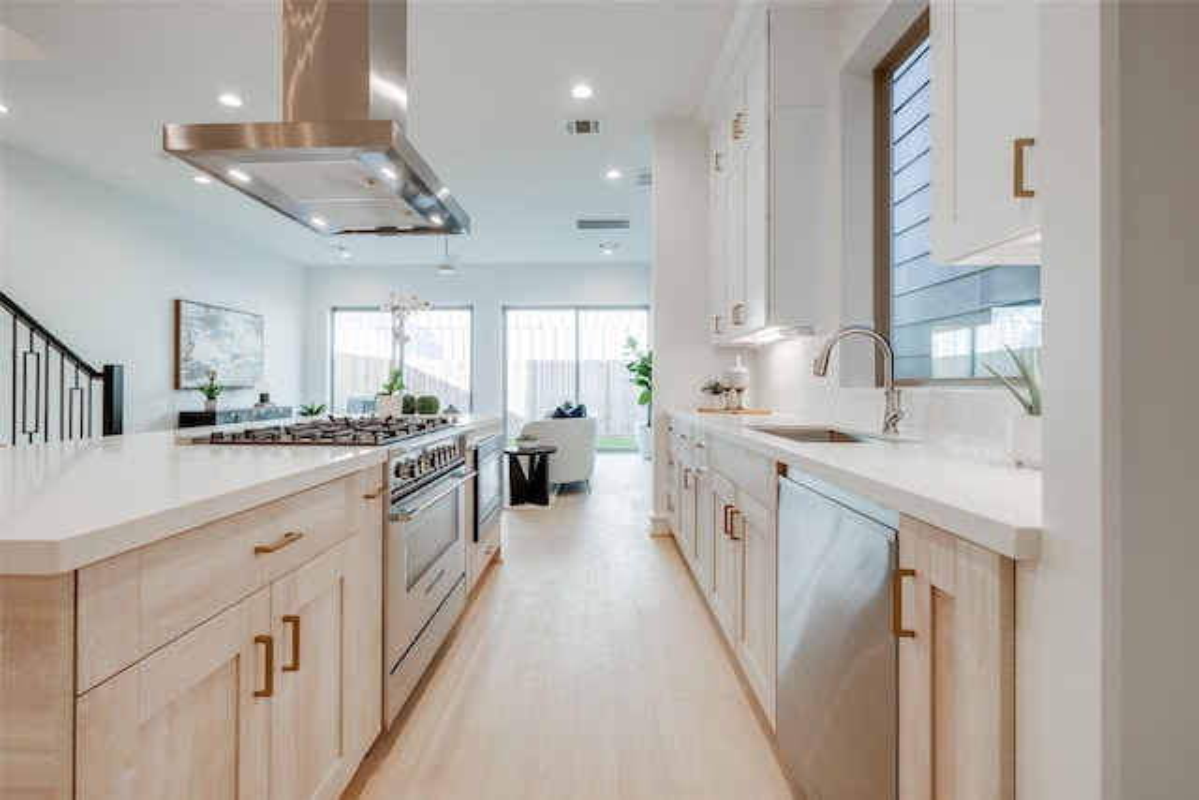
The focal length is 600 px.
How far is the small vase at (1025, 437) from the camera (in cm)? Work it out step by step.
Edges: (1025, 413), (1025, 467)
Physical size ≈ 10.9 cm
Size in the image = 467 - 413 = 54 px
Depth = focal length · physical size / size in the image = 600 · 10.9 / 54 = 121.1 cm
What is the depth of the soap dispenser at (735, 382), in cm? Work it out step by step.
Edges: (736, 356), (743, 409)
Physical size ≈ 33.8 cm
Size in the image = √((743 - 736)² + (409 - 356)²) = 53 px
Depth = focal length · physical size / size in the image = 600 · 33.8 / 53 = 382.6 cm
